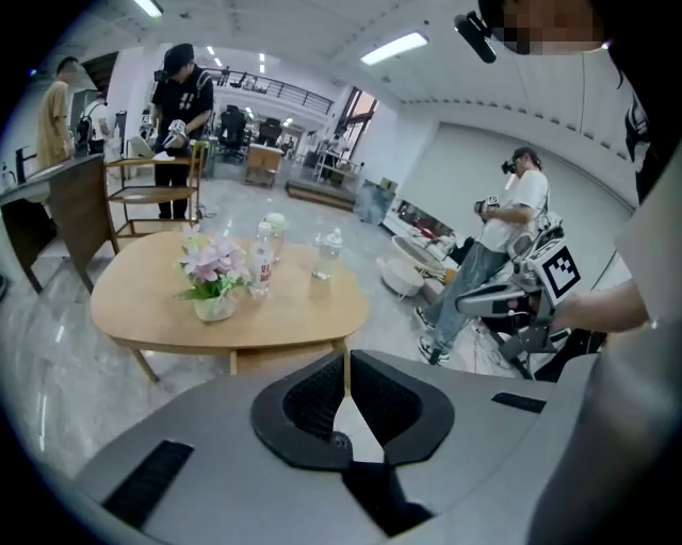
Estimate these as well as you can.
(1) How far would I have to move to get from the surface at (229,184) to the surface at (212,365) in a straight line? Measure in metres. Just the number.
Solution: 3.01
(2) Estimate the camera's range to the surface at (447,145). Measure in metres. Just the number.
Solution: 2.16
(3) What's farther from the viewpoint: the surface at (329,220) or the surface at (396,317)?
Solution: surface at (329,220)
(4) How far from the camera would you say the surface at (210,190) is? Measure in metres. Just the number.
Solution: 1.90
